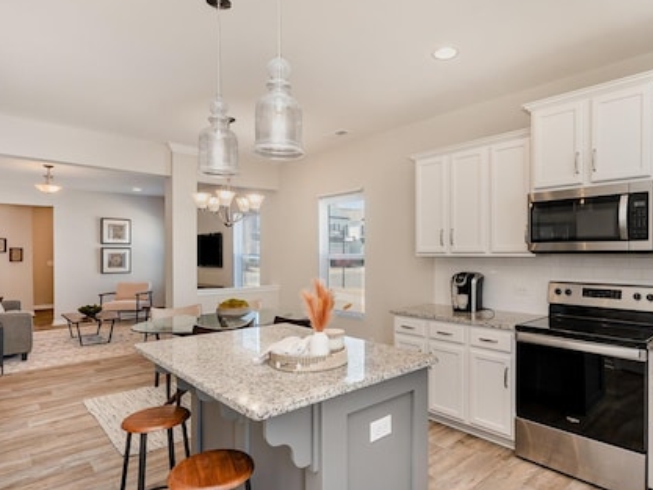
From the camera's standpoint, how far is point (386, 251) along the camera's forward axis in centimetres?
464

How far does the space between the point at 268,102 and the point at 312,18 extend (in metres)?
0.96

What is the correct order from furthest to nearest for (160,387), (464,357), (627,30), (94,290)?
(94,290), (160,387), (464,357), (627,30)

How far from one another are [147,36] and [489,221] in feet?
8.72

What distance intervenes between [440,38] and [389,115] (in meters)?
1.48

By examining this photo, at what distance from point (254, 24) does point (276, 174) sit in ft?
12.5

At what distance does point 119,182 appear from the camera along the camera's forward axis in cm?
821

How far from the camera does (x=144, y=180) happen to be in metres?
7.78

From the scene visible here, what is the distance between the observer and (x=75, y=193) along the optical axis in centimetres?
925

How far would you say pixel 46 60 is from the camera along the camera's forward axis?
3.23 meters

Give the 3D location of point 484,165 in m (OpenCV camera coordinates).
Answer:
(1.27, -0.63, 3.32)

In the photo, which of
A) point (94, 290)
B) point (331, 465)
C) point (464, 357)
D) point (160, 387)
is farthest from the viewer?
point (94, 290)

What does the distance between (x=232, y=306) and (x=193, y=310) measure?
877 millimetres

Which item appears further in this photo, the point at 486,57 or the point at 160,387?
the point at 160,387

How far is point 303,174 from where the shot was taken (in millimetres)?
5971

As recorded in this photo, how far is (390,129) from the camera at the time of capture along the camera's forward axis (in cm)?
460

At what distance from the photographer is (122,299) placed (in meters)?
8.80

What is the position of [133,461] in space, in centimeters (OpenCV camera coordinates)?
(-128, 147, 301)

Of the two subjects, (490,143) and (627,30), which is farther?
(490,143)

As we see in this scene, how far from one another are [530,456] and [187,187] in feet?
15.2

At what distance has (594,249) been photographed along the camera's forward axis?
258cm

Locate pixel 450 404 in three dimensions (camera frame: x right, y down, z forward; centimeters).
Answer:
(99, 127, 327)

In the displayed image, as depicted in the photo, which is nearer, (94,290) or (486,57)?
(486,57)
